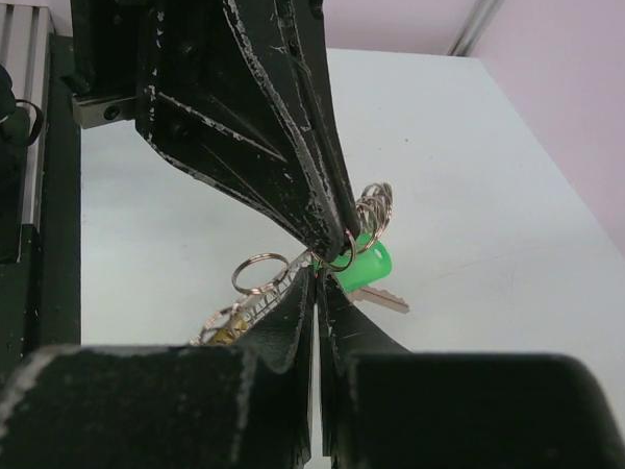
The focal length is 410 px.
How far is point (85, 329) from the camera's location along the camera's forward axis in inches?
14.19

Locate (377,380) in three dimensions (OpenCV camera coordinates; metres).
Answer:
(0.005, 0.012, 0.033)

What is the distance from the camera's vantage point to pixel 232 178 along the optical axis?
0.152 metres

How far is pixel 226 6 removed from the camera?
112 mm

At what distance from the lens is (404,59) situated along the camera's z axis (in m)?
0.716

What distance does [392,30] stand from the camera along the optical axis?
738mm

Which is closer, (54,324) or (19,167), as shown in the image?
(54,324)

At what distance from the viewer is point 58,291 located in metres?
0.377

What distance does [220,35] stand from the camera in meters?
0.126

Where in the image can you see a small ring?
[342, 252]

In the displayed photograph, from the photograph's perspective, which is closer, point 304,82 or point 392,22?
point 304,82

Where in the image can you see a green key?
(369, 262)

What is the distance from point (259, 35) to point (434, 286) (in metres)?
0.404

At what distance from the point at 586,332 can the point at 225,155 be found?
0.517 m

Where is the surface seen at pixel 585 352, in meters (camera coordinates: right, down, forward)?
(0.321, 0.139, 0.469)

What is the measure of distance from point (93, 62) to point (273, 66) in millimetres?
63

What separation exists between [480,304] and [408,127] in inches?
11.40

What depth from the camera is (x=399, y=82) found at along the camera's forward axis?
0.675m

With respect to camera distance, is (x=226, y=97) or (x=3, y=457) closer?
(x=3, y=457)
